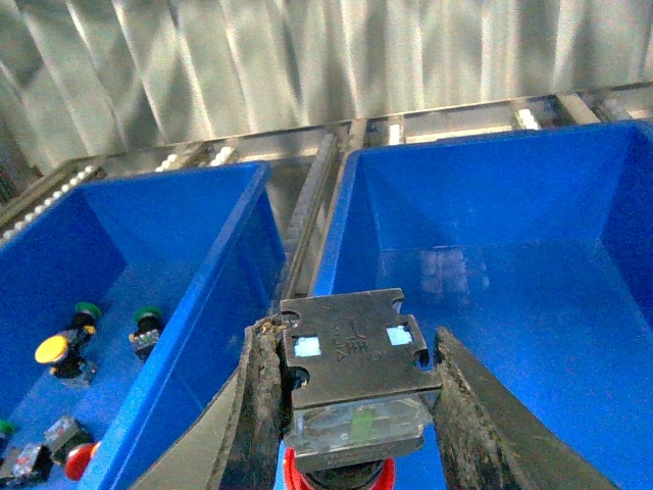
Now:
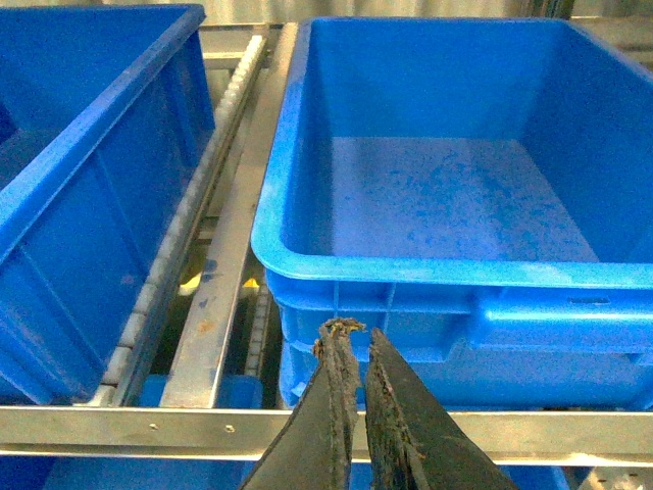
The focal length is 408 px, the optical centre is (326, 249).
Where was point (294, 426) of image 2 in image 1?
on the gripper
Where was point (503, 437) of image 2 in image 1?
out of view
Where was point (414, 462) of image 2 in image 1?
on the gripper
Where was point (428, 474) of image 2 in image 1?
on the gripper
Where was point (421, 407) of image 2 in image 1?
on the gripper
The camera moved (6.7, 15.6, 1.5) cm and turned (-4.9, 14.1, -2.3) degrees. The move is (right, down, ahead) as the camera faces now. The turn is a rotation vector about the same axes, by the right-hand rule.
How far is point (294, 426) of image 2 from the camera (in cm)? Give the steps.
Match in image 1: it moves with the camera, so can't triangulate
Depth by eye ≈ 6.7 cm
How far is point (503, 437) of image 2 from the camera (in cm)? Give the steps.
Match in image 1: out of view, so can't triangulate
Depth by eye ≈ 30.9 cm
